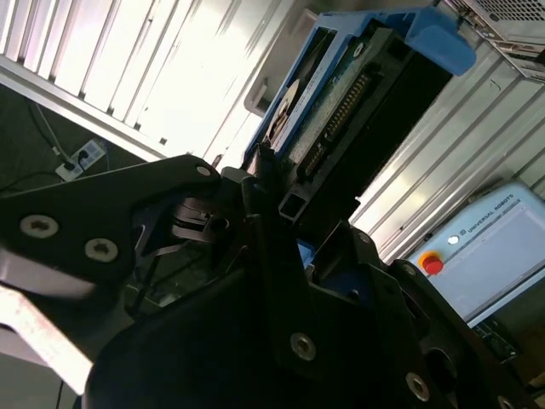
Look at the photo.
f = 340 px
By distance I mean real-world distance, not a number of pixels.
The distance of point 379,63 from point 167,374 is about 3.9 in.
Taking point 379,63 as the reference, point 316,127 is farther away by 1.0 in.
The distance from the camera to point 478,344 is 3.8 in.
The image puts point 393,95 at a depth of 4.0 in.
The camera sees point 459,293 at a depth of 23.5 in.
